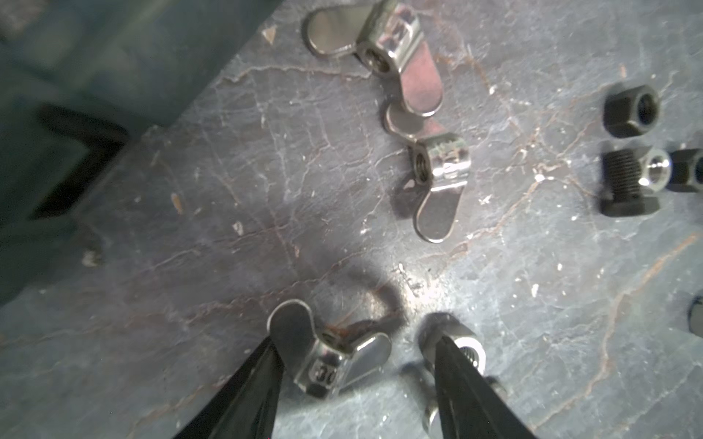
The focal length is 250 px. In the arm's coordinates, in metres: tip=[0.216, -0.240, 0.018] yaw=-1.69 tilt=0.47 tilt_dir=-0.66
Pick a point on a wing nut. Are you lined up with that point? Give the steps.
Wing nut: pixel (323, 365)
Going straight down, the gripper lands at: (350, 344)
Offset right in the image ≈ -0.012 m
Offset up in the image ≈ -0.002 m
Image right, in the arm's axes = (cos(yaw), sin(yaw)) = (cos(-1.69), sin(-1.69)) = (-0.119, -0.993)
Image up, in the arm's axes = (-sin(yaw), cos(yaw)) = (0.993, -0.119)
Move = offset right × image right + offset up × image up = -0.012 × (-0.119, -0.993) + (-0.002) × (0.993, -0.119) = (-0.001, 0.012) m
New position = tip + move = (0.216, -0.240) + (-0.001, 0.012) = (0.215, -0.228) m
Distance to move = √((-0.001)² + 0.012²) = 0.012 m
Lined up (within 0.02 m)? 0.012 < 0.02, so yes
